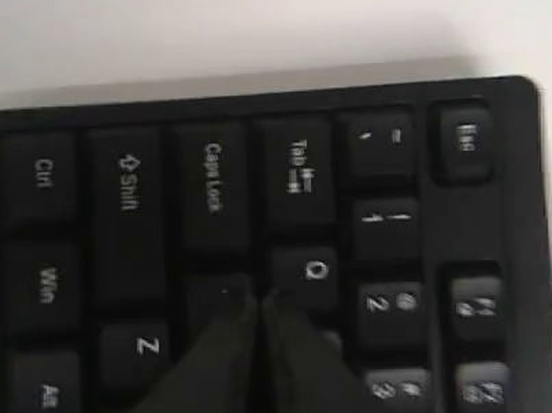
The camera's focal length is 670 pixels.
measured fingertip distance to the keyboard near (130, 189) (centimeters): 5.3
